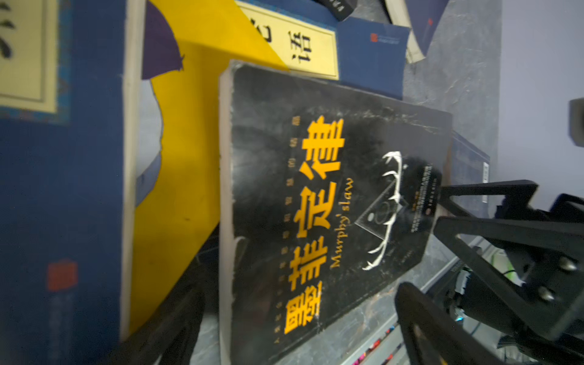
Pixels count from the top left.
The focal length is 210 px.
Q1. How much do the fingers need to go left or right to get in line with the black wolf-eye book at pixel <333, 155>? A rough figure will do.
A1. Right by 2cm

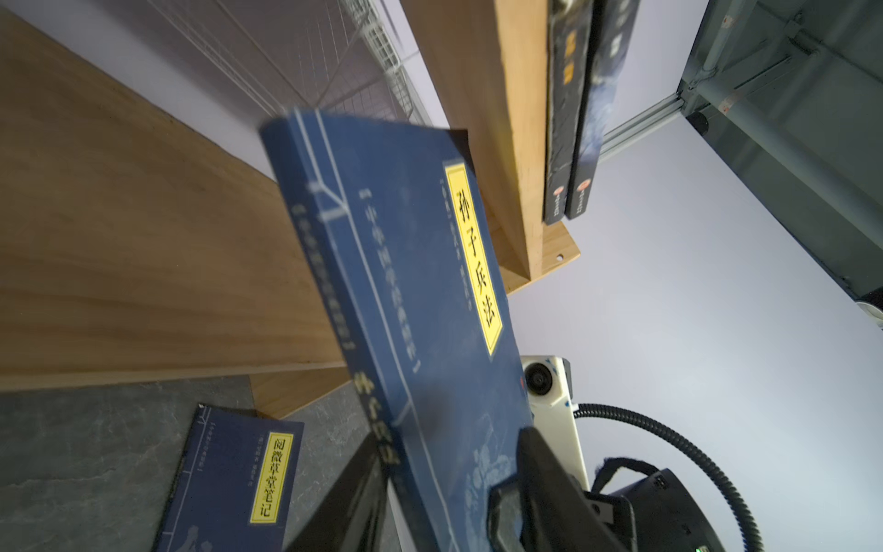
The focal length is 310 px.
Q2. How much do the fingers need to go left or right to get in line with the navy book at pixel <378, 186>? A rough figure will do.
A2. Left by 2cm

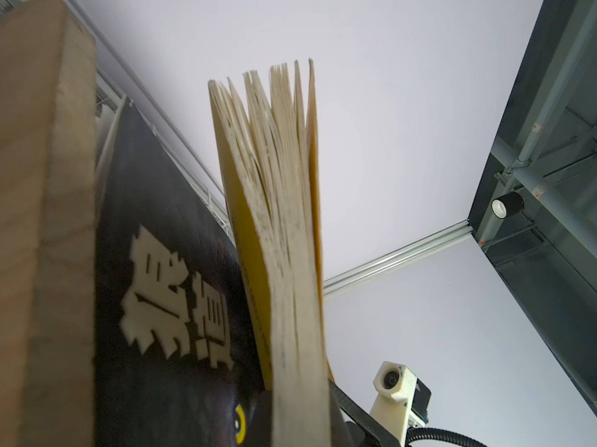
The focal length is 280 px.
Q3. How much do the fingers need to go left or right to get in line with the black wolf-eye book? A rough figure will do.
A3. Left by 5cm

